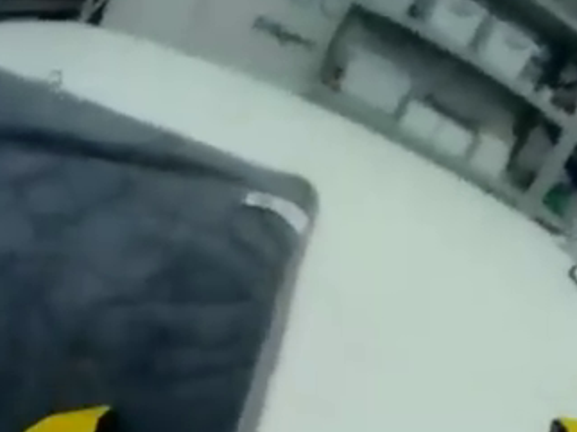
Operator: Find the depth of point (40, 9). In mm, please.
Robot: 1820 mm
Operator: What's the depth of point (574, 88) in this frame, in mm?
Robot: 2126 mm
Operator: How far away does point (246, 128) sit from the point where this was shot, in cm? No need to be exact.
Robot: 50 cm
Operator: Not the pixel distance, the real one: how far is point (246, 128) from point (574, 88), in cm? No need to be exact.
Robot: 283 cm
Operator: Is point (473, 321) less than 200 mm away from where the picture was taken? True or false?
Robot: False
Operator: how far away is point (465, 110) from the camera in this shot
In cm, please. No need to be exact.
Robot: 240 cm
